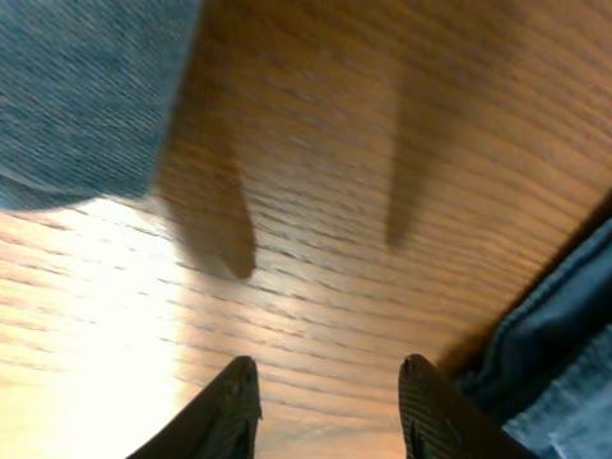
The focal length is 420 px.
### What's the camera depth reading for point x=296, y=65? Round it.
About 8 cm

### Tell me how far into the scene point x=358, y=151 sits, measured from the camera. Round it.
About 9 cm

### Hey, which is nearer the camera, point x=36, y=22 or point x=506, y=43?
Point x=36, y=22

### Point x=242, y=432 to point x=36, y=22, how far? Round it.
About 8 cm

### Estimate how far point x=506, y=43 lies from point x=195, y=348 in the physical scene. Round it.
About 11 cm

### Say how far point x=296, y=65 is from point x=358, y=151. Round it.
About 2 cm

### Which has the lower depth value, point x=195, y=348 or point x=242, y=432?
Point x=242, y=432

